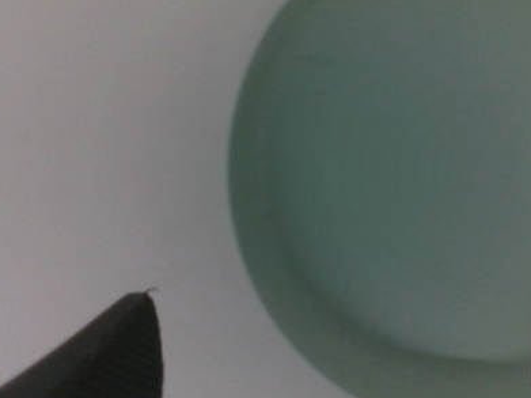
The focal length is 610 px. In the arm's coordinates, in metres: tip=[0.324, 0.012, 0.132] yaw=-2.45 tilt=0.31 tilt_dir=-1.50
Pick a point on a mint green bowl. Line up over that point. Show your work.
Mint green bowl: pixel (484, 150)
Going straight down, the gripper lands at: (282, 228)
Offset right in the picture ≈ 0.080 m
Offset up in the picture ≈ 0.026 m
Picture right, in the arm's axes = (cos(yaw), sin(yaw)) = (cos(-2.45), sin(-2.45)) = (-0.770, -0.638)
Picture up, in the arm's axes = (-sin(yaw), cos(yaw)) = (0.638, -0.770)
Move = offset right × picture right + offset up × picture up = 0.080 × (-0.770, -0.638) + 0.026 × (0.638, -0.770) = (-0.045, -0.071) m
Goal = tip + move = (0.324, 0.012) + (-0.045, -0.071) = (0.279, -0.059) m
Distance to move = √((-0.045)² + (-0.071)²) = 0.084 m
Lined up to begin with (within 0.02 m)? 0.084 ≥ 0.02, so no
